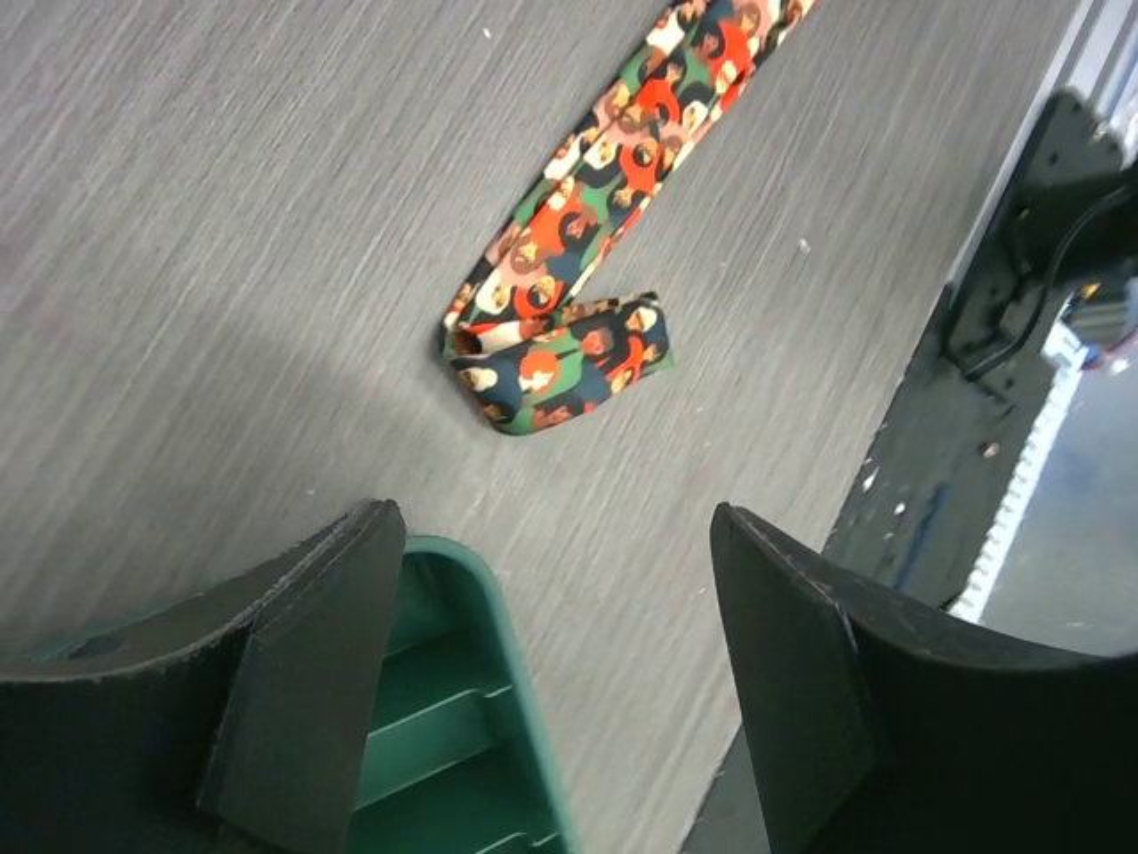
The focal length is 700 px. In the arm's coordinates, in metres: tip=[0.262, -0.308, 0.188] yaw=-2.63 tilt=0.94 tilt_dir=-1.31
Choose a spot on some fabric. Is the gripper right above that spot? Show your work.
Fabric: pixel (543, 356)
Going straight down, the gripper lands at: (433, 480)
Offset right in the picture ≈ 0.042 m
Offset up in the picture ≈ 0.054 m
Picture right, in the arm's axes = (cos(yaw), sin(yaw)) = (cos(-2.63), sin(-2.63)) = (-0.872, -0.490)
Picture up, in the arm's axes = (-sin(yaw), cos(yaw)) = (0.490, -0.872)
Move = offset right × picture right + offset up × picture up = 0.042 × (-0.872, -0.490) + 0.054 × (0.490, -0.872) = (-0.010, -0.068) m
New position = tip + move = (0.262, -0.308) + (-0.010, -0.068) = (0.252, -0.376) m
Distance to move = √((-0.010)² + (-0.068)²) = 0.069 m
Lined up (within 0.02 m)? 0.069 ≥ 0.02, so no
